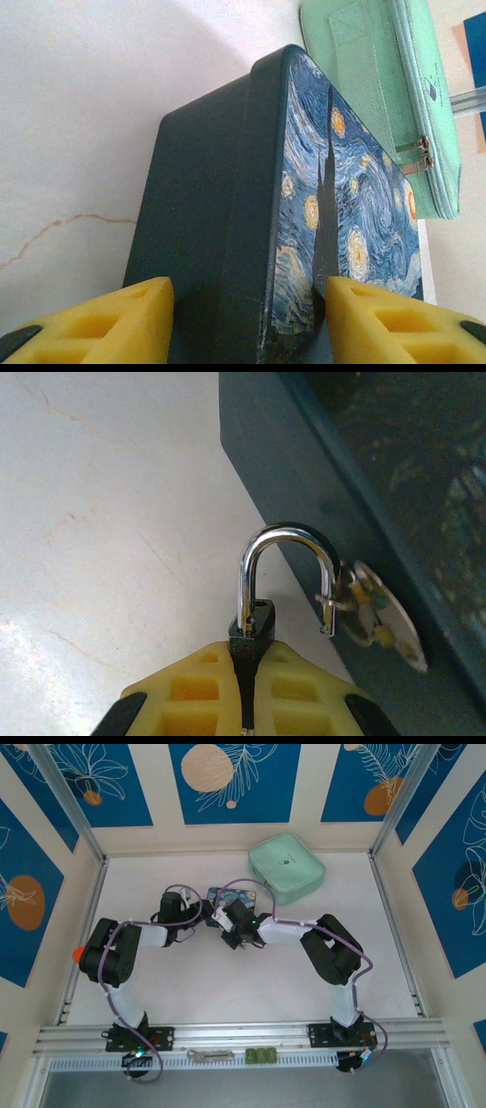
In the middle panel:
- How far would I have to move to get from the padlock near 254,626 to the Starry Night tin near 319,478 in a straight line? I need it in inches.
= 1.7
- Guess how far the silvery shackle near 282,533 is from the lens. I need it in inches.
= 2.9
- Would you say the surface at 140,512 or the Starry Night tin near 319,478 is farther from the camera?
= surface at 140,512
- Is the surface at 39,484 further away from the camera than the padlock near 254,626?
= Yes
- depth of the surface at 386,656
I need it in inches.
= 3.0
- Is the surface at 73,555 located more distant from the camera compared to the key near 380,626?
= Yes
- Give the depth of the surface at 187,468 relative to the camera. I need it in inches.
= 4.9
